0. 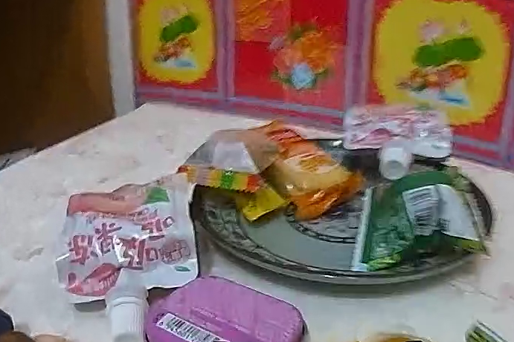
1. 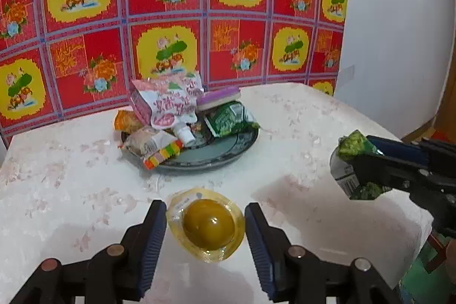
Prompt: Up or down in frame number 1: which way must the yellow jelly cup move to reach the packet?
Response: Up.

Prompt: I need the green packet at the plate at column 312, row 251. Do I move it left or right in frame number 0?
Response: Left.

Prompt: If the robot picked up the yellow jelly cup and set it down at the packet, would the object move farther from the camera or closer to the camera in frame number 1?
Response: Farther.

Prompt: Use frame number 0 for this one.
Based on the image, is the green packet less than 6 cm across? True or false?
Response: True.

